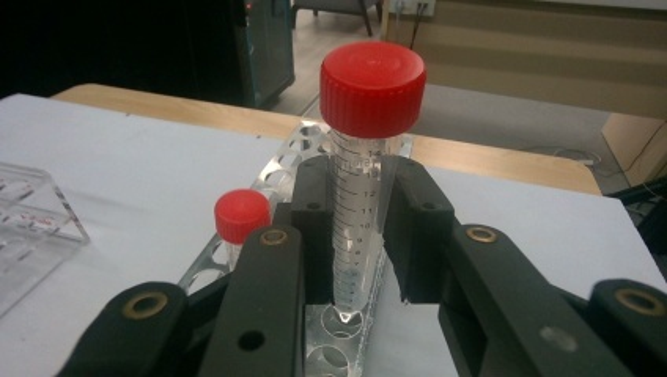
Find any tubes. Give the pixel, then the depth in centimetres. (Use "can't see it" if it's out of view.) x=357, y=228, 8.5 cm
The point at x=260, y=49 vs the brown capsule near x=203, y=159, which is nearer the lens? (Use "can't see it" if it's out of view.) can't see it
